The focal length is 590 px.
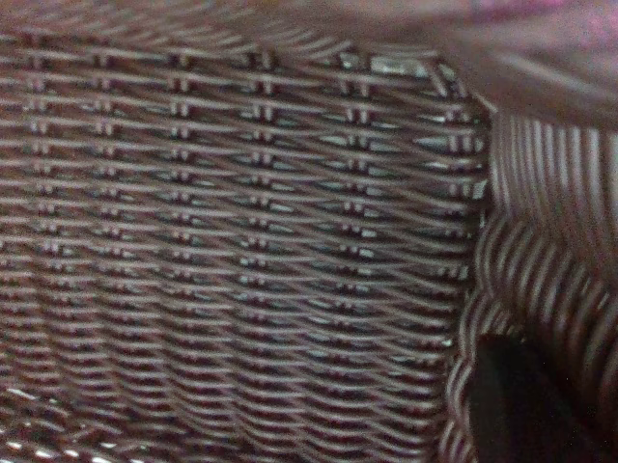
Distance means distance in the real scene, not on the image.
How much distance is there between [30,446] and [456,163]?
6.79 inches

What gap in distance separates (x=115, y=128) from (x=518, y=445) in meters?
0.137

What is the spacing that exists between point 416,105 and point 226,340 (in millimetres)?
94

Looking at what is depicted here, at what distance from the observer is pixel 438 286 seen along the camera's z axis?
0.554 ft

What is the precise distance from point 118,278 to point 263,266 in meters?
0.050

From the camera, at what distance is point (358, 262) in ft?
0.563

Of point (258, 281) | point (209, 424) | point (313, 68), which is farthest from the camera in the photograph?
point (209, 424)

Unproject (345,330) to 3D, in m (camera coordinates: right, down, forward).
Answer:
(0.013, 0.029, 0.179)

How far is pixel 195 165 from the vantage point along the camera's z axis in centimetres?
17.2

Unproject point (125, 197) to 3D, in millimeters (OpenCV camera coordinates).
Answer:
(-54, -12, 180)

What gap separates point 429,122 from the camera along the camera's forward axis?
0.507ft

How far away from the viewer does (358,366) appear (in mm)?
183

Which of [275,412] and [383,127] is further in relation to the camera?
[275,412]

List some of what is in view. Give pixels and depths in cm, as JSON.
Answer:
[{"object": "weave", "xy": [242, 242], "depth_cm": 17.7}]

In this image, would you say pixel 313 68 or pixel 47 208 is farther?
pixel 47 208

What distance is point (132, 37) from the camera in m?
0.157

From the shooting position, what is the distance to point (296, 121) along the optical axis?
162mm

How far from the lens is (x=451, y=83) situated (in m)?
0.150
